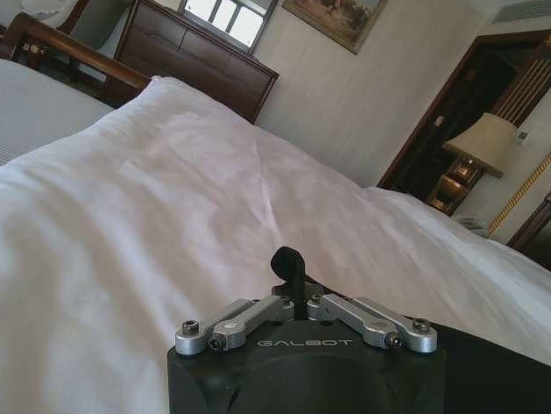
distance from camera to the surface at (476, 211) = 2.44 m
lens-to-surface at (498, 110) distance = 2.63 m
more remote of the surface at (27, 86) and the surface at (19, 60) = the surface at (19, 60)
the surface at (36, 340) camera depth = 0.18 m
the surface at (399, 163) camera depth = 3.57 m
